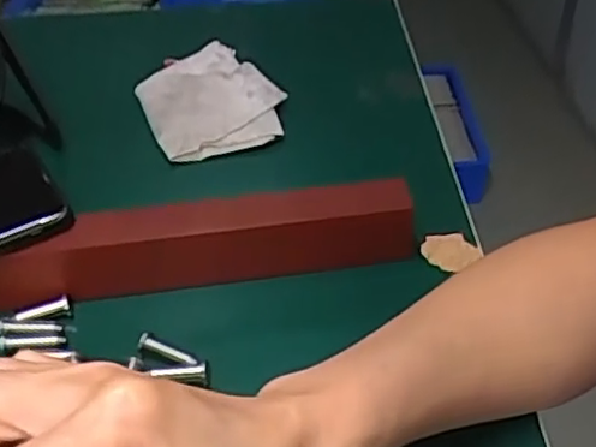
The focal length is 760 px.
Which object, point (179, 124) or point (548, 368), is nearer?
point (548, 368)

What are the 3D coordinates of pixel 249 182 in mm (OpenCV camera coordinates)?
(-32, -27, 498)

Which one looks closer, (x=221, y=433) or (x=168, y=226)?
(x=221, y=433)

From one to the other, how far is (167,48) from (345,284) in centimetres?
35.9

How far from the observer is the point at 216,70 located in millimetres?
543

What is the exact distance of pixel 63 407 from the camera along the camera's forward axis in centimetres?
21.5

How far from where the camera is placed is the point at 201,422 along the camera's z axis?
21.6 centimetres

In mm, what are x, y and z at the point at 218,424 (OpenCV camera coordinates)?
(-23, 58, 220)

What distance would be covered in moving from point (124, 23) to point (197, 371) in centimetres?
38.7

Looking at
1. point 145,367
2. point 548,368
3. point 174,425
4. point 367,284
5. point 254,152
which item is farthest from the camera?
point 254,152

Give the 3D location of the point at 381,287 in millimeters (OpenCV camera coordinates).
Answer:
(44, 34, 401)

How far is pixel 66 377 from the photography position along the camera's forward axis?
220 mm

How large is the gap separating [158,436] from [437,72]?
153.9cm

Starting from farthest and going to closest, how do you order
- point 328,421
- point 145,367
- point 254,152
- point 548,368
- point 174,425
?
point 254,152
point 145,367
point 548,368
point 328,421
point 174,425

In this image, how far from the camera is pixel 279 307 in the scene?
393 mm

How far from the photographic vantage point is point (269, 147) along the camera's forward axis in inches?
19.26

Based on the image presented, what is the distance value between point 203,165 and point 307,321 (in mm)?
147

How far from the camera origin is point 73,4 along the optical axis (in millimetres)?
1614

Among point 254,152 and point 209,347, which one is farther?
point 254,152

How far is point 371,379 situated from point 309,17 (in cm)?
44.4

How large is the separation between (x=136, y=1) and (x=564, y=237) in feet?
4.667

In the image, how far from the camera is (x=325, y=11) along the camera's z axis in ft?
2.137

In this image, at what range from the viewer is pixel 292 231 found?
386mm
